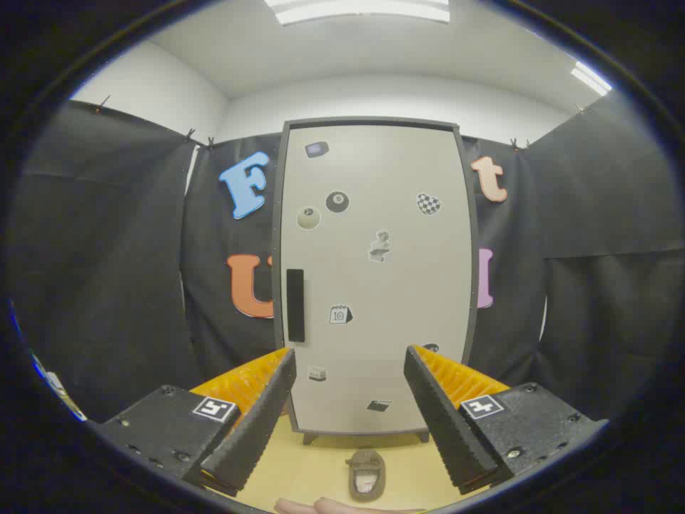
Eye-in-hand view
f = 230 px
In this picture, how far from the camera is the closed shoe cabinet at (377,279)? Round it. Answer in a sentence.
The camera is 40 cm from the closed shoe cabinet at (377,279).

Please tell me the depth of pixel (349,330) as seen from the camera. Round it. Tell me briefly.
40 cm or so.

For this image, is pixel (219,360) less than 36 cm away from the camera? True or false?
false

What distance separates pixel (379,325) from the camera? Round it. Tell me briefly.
Roughly 39 cm from the viewpoint.

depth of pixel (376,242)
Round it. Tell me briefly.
Depth: 40 cm.

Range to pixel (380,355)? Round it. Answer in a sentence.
The depth is 39 cm.

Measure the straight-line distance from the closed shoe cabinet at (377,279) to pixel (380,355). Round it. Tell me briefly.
Roughly 16 cm in a straight line.

